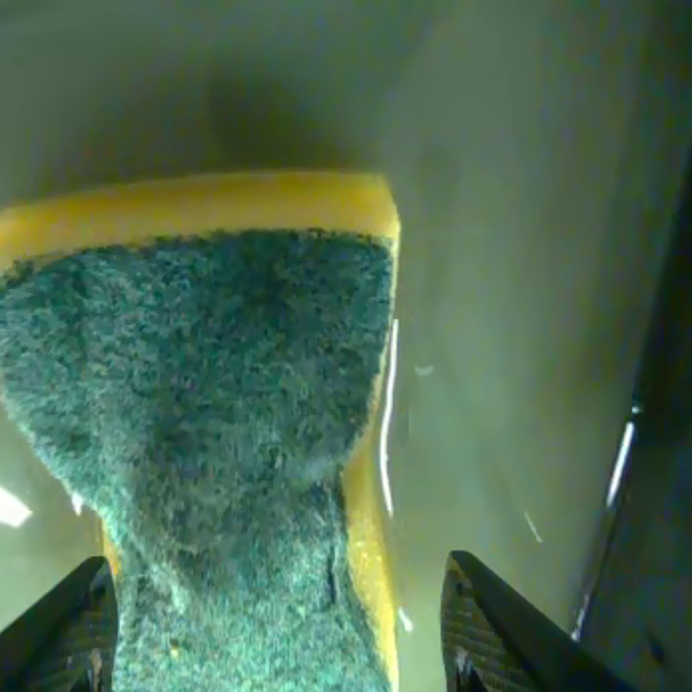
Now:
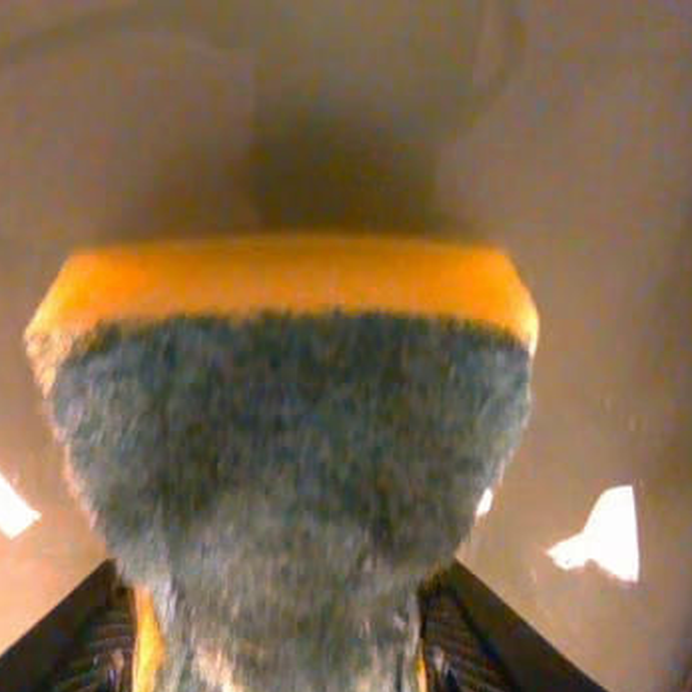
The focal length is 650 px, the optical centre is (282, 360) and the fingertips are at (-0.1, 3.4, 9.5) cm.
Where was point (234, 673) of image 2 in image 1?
[178, 574]
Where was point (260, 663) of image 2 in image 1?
[195, 559]
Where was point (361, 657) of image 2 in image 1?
[287, 548]
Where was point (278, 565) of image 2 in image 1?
[197, 467]
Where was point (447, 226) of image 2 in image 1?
[331, 158]
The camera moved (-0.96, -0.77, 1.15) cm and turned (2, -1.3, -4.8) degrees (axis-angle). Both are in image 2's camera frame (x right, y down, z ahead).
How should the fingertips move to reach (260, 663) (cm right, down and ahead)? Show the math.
In image 1: (195, 559)
Lens distortion: small
With the camera's turn undone = (195, 559) rotated by (-2, 1.3, 4.8) degrees = (192, 576)
Disparity in y = 576 − 663 = -87 px
Pixels from centre = 576 − 360 = 216 px
Depth = (focal length × move down − pixels from centre × move ahead) ÷ disparity = (650 × (-0.77) − 216 × 1.15) ÷ (-87) = (-500.5 − 248.4) ÷ (-87) = -748.9 ÷ (-87) = 8.6 cm
Right of the camera = (x − centre x) × depth ÷ focal length = (260 − 282) × 8.6 ÷ 650 = -0.3 cm
Down from the camera = (y − centre y) × depth ÷ focal length = (663 − 360) × 8.6 ÷ 650 = 4.0 cm
Offset = (right, down, depth) − fingertips = (-0.3, 4.0, 8.6) − (-0.1, 3.4, 9.5) = (-0.2, 0.6, -0.9) cm
Between the fingers? yes
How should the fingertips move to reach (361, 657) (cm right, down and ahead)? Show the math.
In image 1: (287, 548)
Lens distortion: small
With the camera's turn undone = (287, 548) rotated by (-2, 1.3, 4.8) degrees = (285, 573)
Disparity in y = 573 − 657 = -84 px
Pixels from centre = 573 − 360 = 213 px
Depth = (focal length × move down − pixels from centre × move ahead) ÷ disparity = (650 × (-0.77) − 213 × 1.15) ÷ (-84) = (-500.5 − 244.95) ÷ (-84) = -745.45 ÷ (-84) = 8.9 cm
Right of the camera = (x − centre x) × depth ÷ focal length = (361 − 282) × 8.9 ÷ 650 = 1.1 cm
Down from the camera = (y − centre y) × depth ÷ focal length = (657 − 360) × 8.9 ÷ 650 = 4.1 cm
Offset = (right, down, depth) − fingertips = (1.1, 4.1, 8.9) − (-0.1, 3.4, 9.5) = (1.2, 0.7, -0.6) cm
Between the fingers? yes
